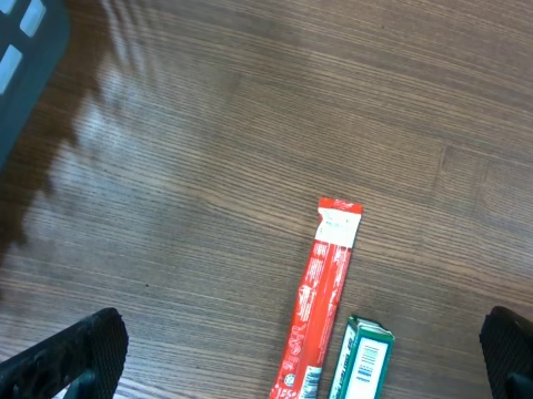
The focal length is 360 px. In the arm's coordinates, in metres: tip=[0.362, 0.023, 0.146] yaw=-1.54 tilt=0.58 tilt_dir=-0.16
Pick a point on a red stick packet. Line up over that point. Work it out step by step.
Red stick packet: at (341, 214)
Spot straight below the gripper: (276, 272)
Error right in the image ≈ 0.043 m
Error up in the image ≈ 0.041 m
Image right, in the arm's axes = (cos(yaw), sin(yaw)) = (cos(-1.54), sin(-1.54)) = (0.031, -1.000)
Image up, in the arm's axes = (-sin(yaw), cos(yaw)) = (1.000, 0.031)
Move = error right * image right + error up * image up = 0.043 * (0.031, -1.000) + 0.041 * (1.000, 0.031) = (0.042, -0.042) m
Target = tip + move = (0.362, 0.023) + (0.042, -0.042) = (0.404, -0.019) m
Length of the move = sqrt(0.042^2 + (-0.042)^2) = 0.059 m
Lined up to begin with (within 0.02 m)? 0.059 >= 0.02, so no
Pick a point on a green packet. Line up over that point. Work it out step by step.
Green packet: at (368, 339)
Spot straight below the gripper: (276, 272)
Error right in the image ≈ 0.056 m
Error up in the image ≈ -0.039 m
Image right, in the arm's axes = (cos(yaw), sin(yaw)) = (cos(-1.54), sin(-1.54)) = (0.031, -1.000)
Image up, in the arm's axes = (-sin(yaw), cos(yaw)) = (1.000, 0.031)
Move = error right * image right + error up * image up = 0.056 * (0.031, -1.000) + (-0.039) * (1.000, 0.031) = (-0.037, -0.057) m
Target = tip + move = (0.362, 0.023) + (-0.037, -0.057) = (0.325, -0.034) m
Length of the move = sqrt((-0.037)^2 + (-0.057)^2) = 0.068 m
Lined up to begin with (within 0.02 m)? 0.068 >= 0.02, so no
